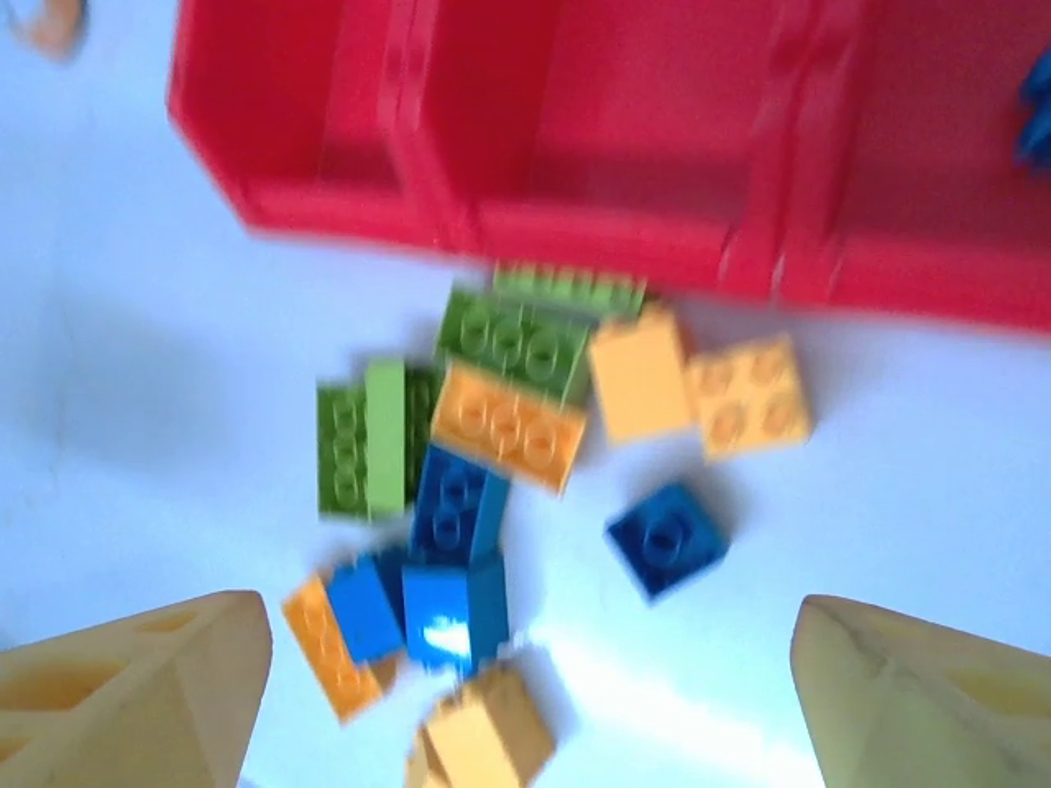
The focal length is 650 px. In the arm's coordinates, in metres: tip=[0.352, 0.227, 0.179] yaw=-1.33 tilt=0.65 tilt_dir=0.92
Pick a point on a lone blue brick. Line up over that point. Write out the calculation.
Lone blue brick: at (665, 534)
Where the gripper would land: (716, 492)
Gap right in the image ≈ -0.014 m
Gap up in the image ≈ -0.013 m
Image right, in the arm's axes = (cos(yaw), sin(yaw)) = (cos(-1.33), sin(-1.33)) = (0.238, -0.971)
Image up, in the arm's axes = (-sin(yaw), cos(yaw)) = (0.971, 0.238)
Move = gap right × image right + gap up × image up = -0.014 × (0.238, -0.971) + (-0.013) × (0.971, 0.238) = (-0.016, 0.011) m
Goal = tip + move = (0.352, 0.227) + (-0.016, 0.011) = (0.336, 0.238) m
Distance to move = √((-0.016)² + 0.011²) = 0.019 m
Lined up already (within 0.02 m)? 0.019 < 0.02, so yes
